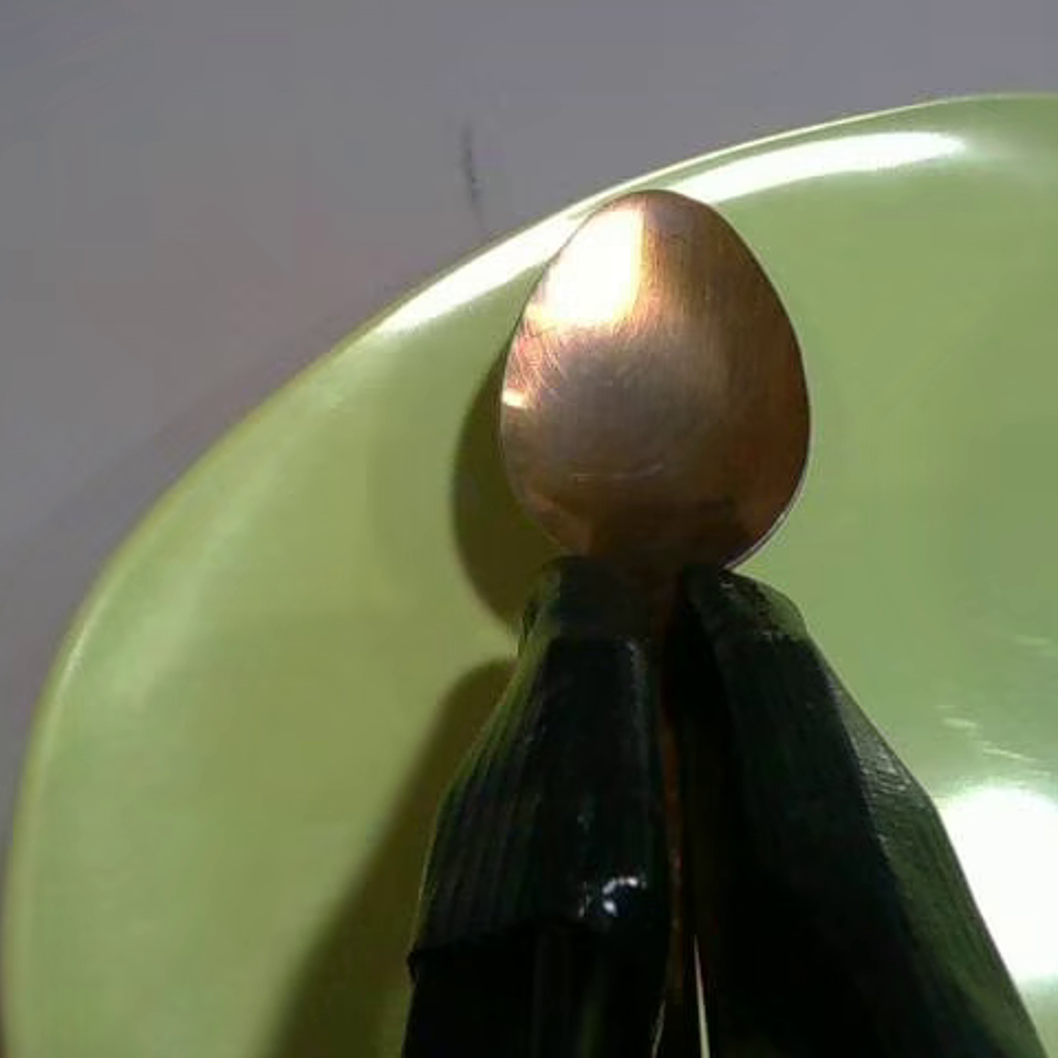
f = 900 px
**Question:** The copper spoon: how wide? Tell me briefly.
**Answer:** Just about 4.4 centimeters.

